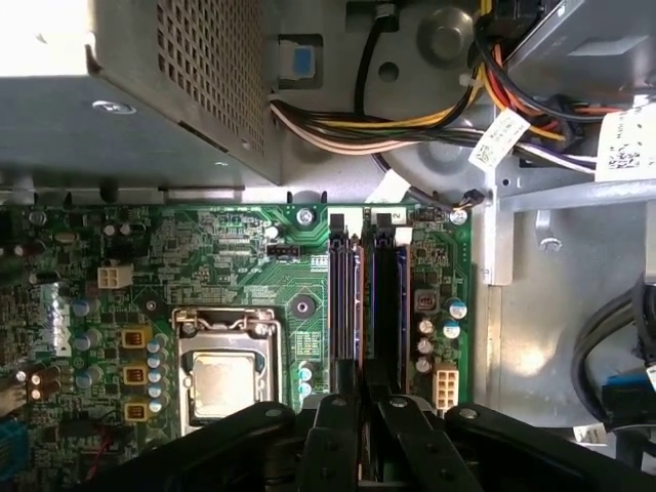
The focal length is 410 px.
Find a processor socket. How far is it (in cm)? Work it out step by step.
Position in the image: (229, 347)
Edges: (178, 372), (279, 364)
Apparent size = sqrt((279 - 178)^2 + (372 - 364)^2) = 101 px
Real size: about 4.9 cm
Distance from the camera = focal length * real size / apparent size = 410 * 4.9 / 101 = 19.9 cm
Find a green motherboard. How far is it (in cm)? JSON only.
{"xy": [117, 292], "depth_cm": 19.9}
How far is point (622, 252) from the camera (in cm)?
20.5
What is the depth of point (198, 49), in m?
0.089
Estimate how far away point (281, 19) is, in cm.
19.7
